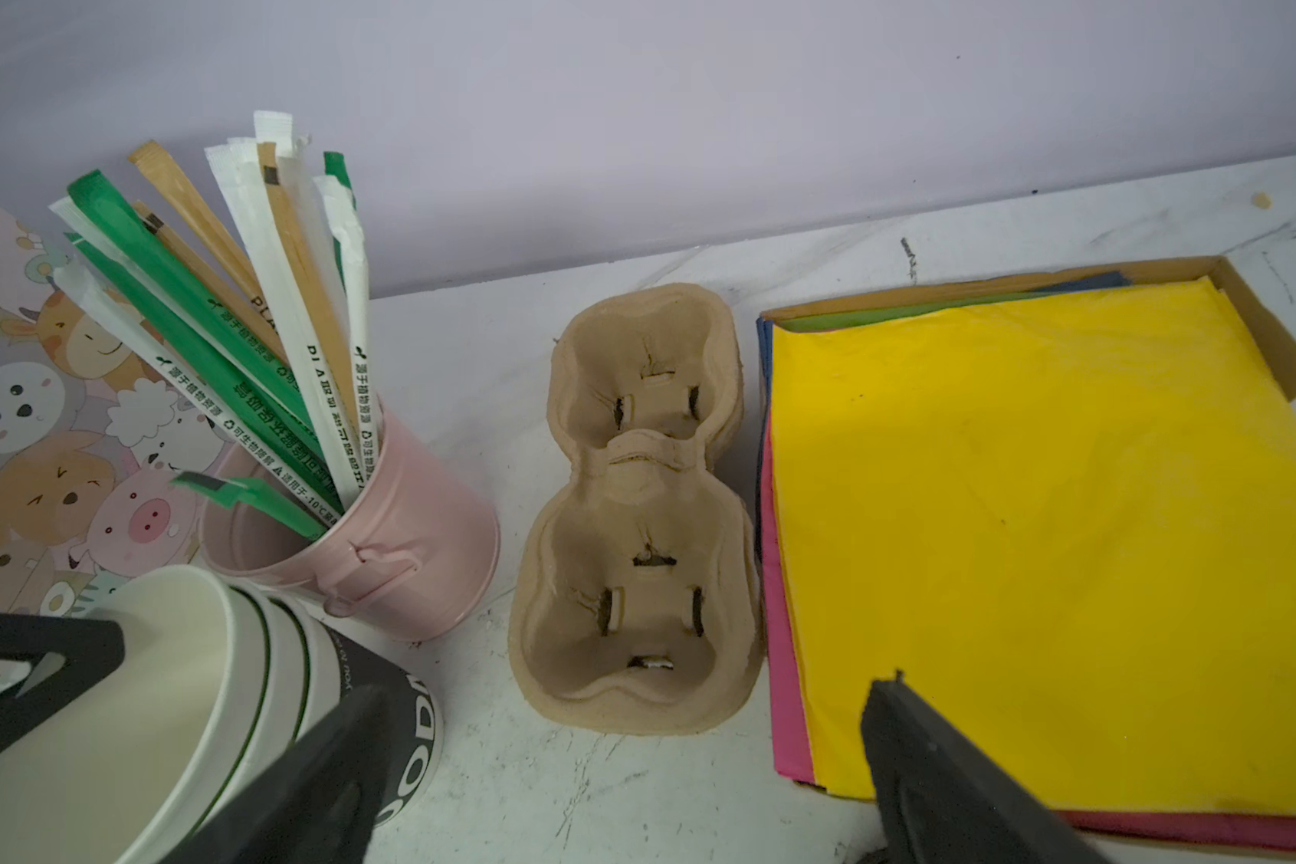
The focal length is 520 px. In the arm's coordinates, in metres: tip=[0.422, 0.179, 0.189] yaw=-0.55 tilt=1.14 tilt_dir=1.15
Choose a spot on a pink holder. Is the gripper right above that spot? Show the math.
Pink holder: pixel (402, 565)
Going straight down, the gripper lands at: (728, 789)
Offset right in the image ≈ -0.137 m
Offset up in the image ≈ 0.080 m
Image right, in the arm's axes = (cos(yaw), sin(yaw)) = (cos(-0.55), sin(-0.55)) = (0.853, -0.523)
Image up, in the arm's axes = (-sin(yaw), cos(yaw)) = (0.523, 0.853)
Move = offset right × image right + offset up × image up = -0.137 × (0.853, -0.523) + 0.080 × (0.523, 0.853) = (-0.075, 0.140) m
Target = tip + move = (0.422, 0.179) + (-0.075, 0.140) = (0.347, 0.319) m
Distance to move = √((-0.075)² + 0.140²) = 0.159 m
Lined up (within 0.02 m)? 0.159 ≥ 0.02, so no
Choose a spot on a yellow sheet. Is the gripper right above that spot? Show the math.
Yellow sheet: pixel (1071, 523)
Going straight down, the gripper lands at: (728, 789)
Offset right in the image ≈ 0.146 m
Offset up in the image ≈ 0.075 m
Image right, in the arm's axes = (cos(yaw), sin(yaw)) = (cos(-0.55), sin(-0.55)) = (0.853, -0.523)
Image up, in the arm's axes = (-sin(yaw), cos(yaw)) = (0.523, 0.853)
Move = offset right × image right + offset up × image up = 0.146 × (0.853, -0.523) + 0.075 × (0.523, 0.853) = (0.164, -0.012) m
Target = tip + move = (0.422, 0.179) + (0.164, -0.012) = (0.586, 0.167) m
Distance to move = √(0.164² + (-0.012)²) = 0.164 m
Lined up (within 0.02 m)? 0.164 ≥ 0.02, so no
